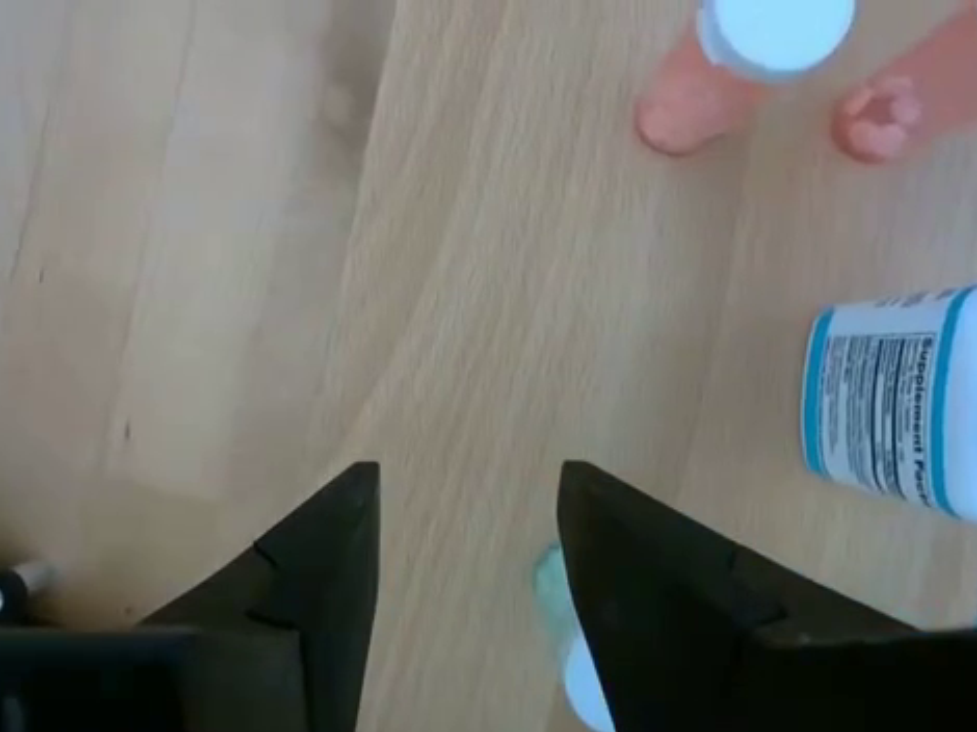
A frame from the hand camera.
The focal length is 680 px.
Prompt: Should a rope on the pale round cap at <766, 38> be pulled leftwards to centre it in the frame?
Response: Yes

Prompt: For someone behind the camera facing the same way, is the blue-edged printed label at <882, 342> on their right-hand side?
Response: Yes

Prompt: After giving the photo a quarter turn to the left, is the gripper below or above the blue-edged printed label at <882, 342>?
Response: Below

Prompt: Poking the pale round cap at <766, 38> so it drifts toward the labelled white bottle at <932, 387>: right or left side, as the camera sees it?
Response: Left

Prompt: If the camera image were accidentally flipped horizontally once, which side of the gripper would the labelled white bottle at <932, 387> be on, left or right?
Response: Left

